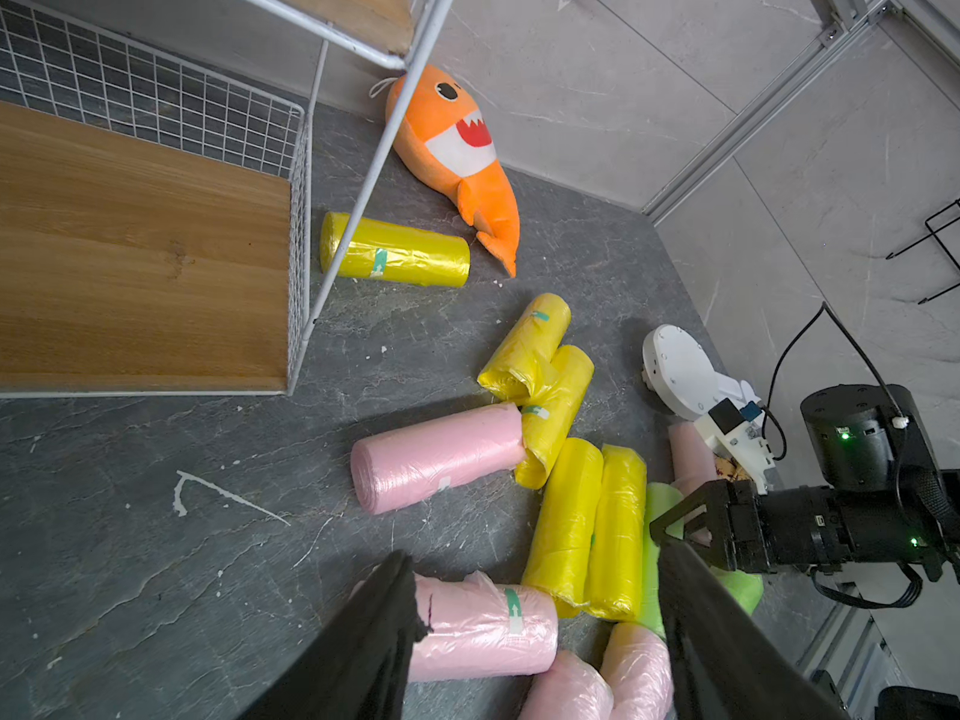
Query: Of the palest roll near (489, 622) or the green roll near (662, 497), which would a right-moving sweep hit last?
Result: The green roll.
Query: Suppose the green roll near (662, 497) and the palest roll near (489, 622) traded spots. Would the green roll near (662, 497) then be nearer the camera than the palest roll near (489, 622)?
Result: Yes.
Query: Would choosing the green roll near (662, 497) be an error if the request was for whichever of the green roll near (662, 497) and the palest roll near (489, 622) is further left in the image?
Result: Yes.
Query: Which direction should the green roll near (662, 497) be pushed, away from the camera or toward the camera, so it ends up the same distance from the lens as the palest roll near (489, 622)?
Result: Toward the camera.
